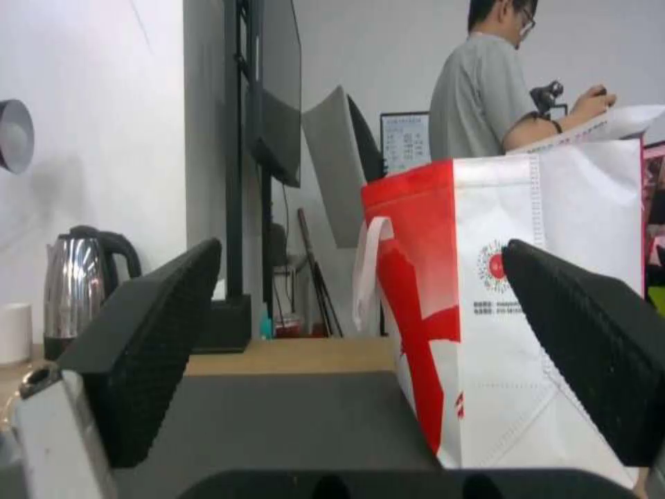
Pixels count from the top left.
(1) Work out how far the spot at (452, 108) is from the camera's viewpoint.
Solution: 104.8 centimeters
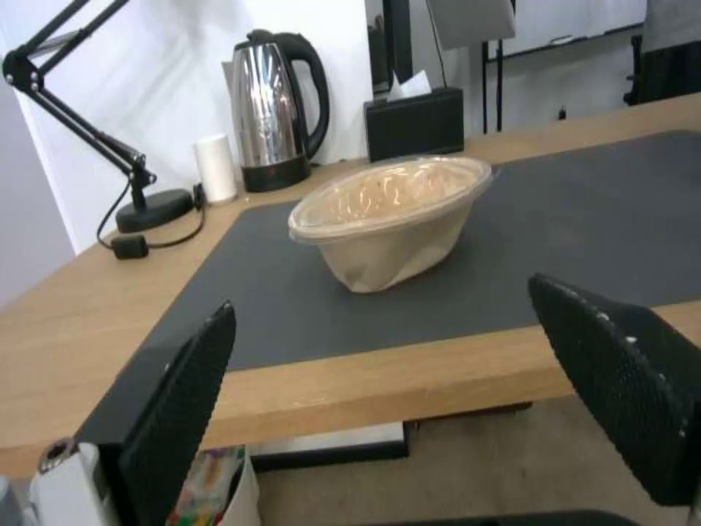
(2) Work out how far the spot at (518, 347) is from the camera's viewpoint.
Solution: 24.4 centimeters
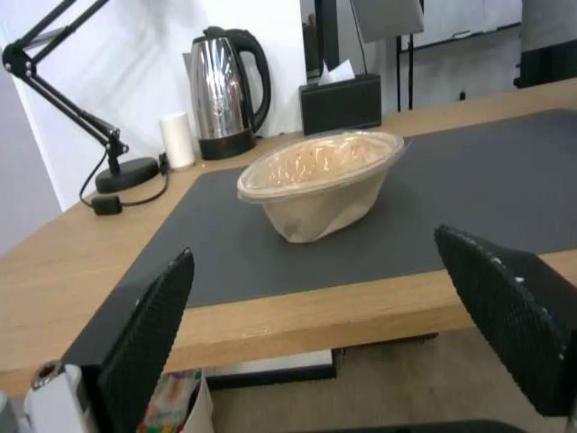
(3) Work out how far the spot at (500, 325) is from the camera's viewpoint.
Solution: 8.3 centimeters
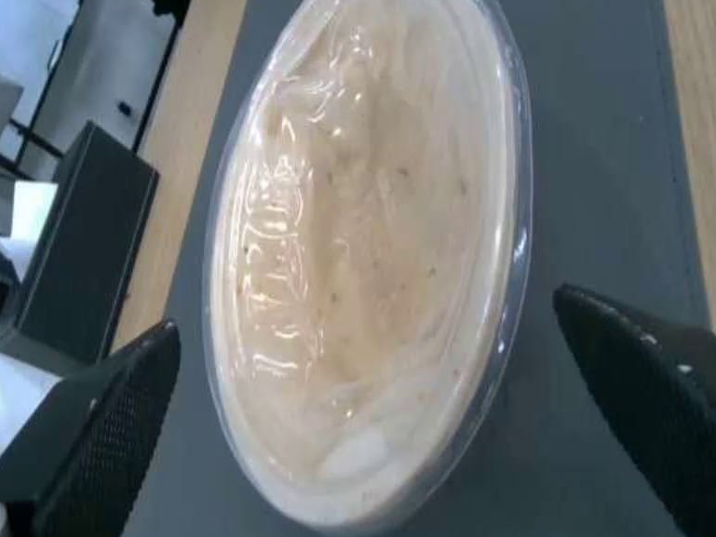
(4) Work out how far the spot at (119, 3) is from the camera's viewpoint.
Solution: 266.3 centimeters
